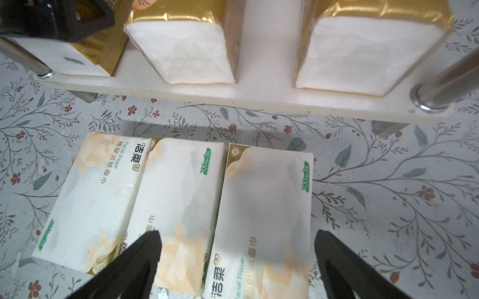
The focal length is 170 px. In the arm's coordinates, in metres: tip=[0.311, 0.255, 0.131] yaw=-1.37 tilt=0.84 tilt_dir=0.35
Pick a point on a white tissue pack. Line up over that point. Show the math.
White tissue pack: at (260, 251)
Where the gripper would land: (248, 232)
Error right in the image ≈ 0.009 m
Error up in the image ≈ -0.014 m
Image right, in the arm's axes = (cos(yaw), sin(yaw)) = (cos(-1.37), sin(-1.37)) = (0.199, -0.980)
Image up, in the arm's axes = (-sin(yaw), cos(yaw)) = (0.980, 0.199)
Move = error right × image right + error up × image up = 0.009 × (0.199, -0.980) + (-0.014) × (0.980, 0.199) = (-0.012, -0.012) m
Target = tip + move = (0.311, 0.255) + (-0.012, -0.012) = (0.299, 0.243) m
Distance to move = √((-0.012)² + (-0.012)²) = 0.017 m
Already lined up (within 0.02 m)? 0.017 < 0.02, so yes
